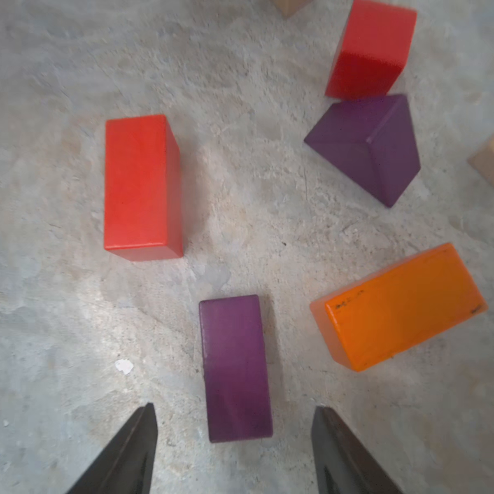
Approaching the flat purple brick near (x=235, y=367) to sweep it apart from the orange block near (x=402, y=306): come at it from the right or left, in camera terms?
right

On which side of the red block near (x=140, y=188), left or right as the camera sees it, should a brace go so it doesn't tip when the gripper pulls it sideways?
right

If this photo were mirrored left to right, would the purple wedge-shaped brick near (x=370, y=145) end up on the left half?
yes

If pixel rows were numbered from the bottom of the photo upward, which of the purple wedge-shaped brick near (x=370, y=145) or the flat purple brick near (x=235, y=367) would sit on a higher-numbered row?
the purple wedge-shaped brick

